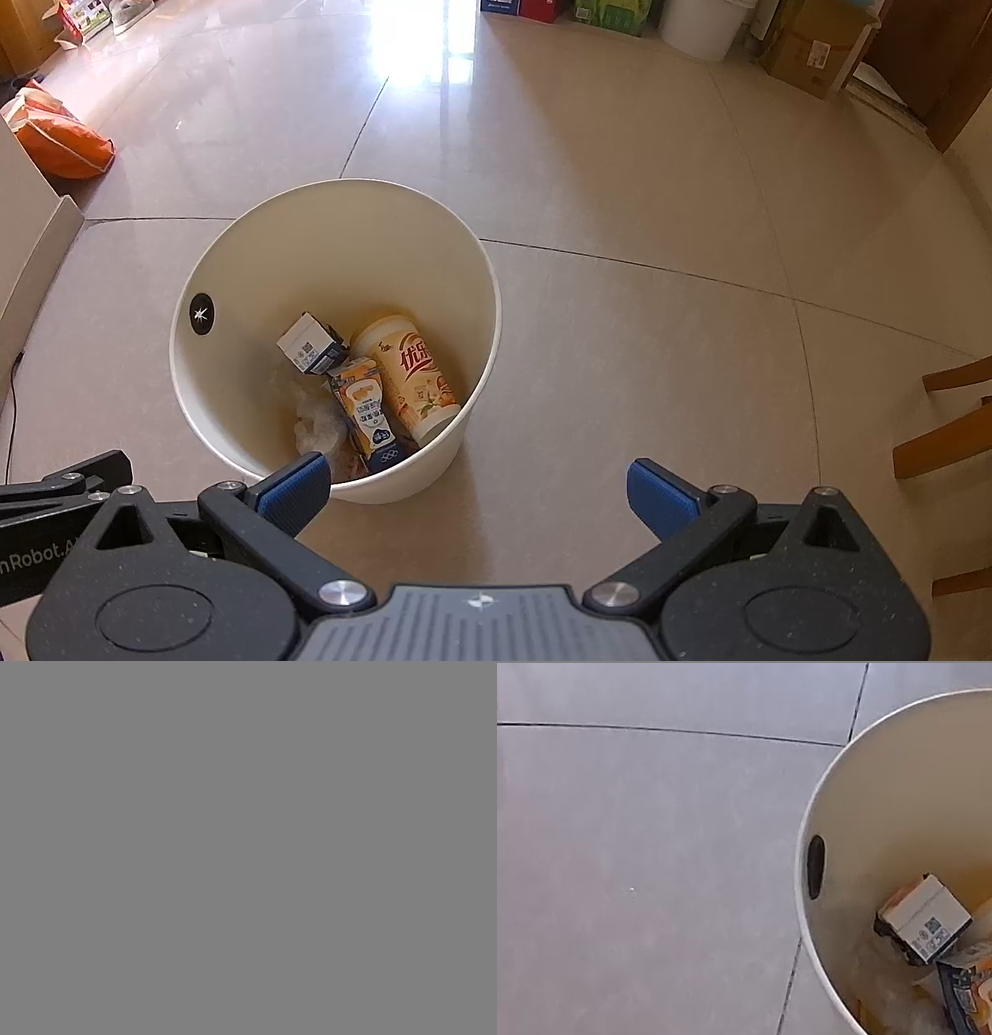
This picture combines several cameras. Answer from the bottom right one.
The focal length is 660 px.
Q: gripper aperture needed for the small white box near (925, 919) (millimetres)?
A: 48 mm
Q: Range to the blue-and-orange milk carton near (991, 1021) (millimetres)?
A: 409 mm
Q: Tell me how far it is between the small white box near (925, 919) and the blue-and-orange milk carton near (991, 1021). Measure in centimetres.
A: 8.0 cm
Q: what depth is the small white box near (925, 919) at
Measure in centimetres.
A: 40.1 cm
